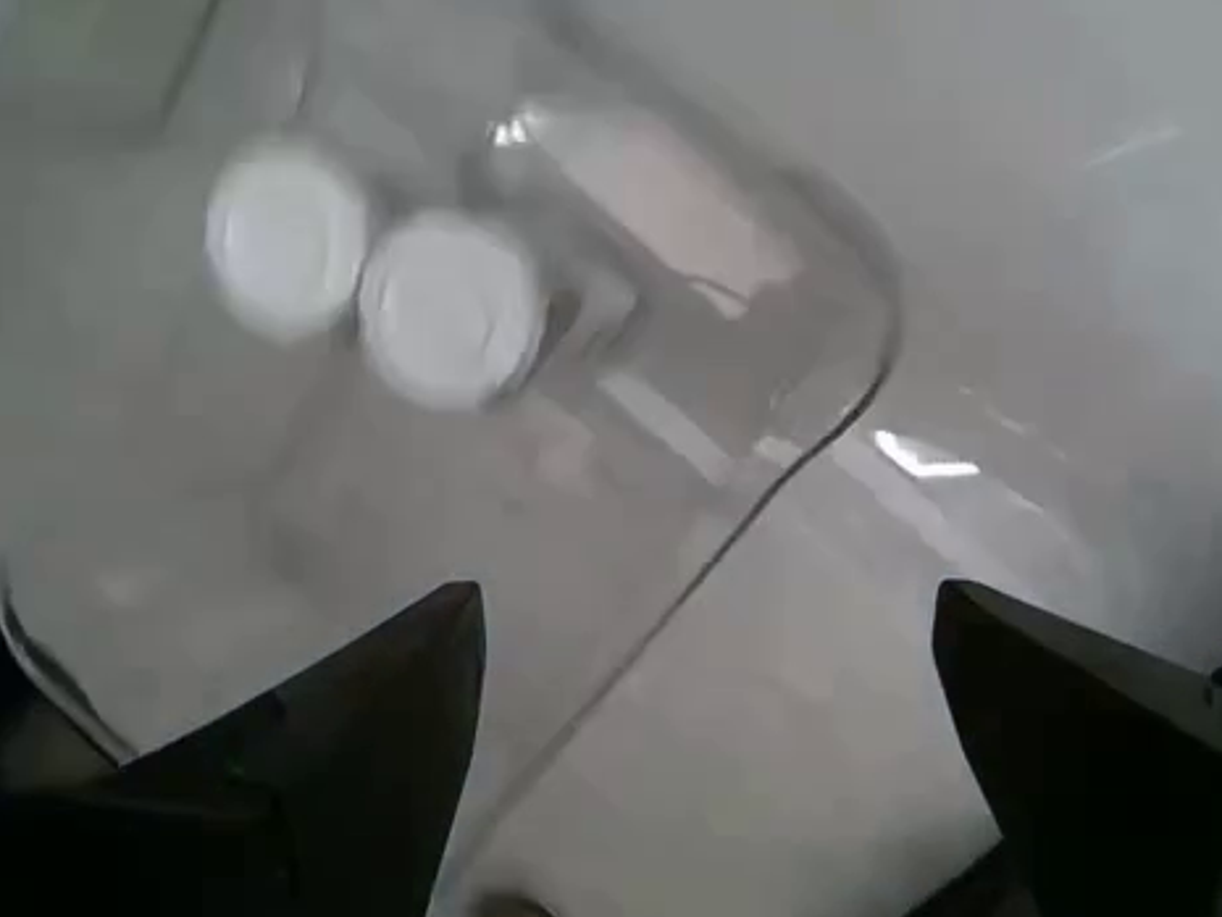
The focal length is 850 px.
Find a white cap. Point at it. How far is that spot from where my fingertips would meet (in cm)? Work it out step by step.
Where the fingertips would meet: pixel (716, 615), depth ≈ 10.9 cm
White cap: pixel (450, 287), depth ≈ 20.6 cm
Forward = object depth − fingertip depth = 20.6 − 10.9 = 9.7 cm
Right of the fingertips ≈ -5.5 cm
Down from the fingertips ≈ -6.3 cm
Distance = √(forward² + right² + down²) = √(9.7² + (-5.5)² + (-6.3)²) = 12.8 cm
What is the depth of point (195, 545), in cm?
38.5
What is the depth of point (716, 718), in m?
0.353
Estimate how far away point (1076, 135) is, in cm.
28.0
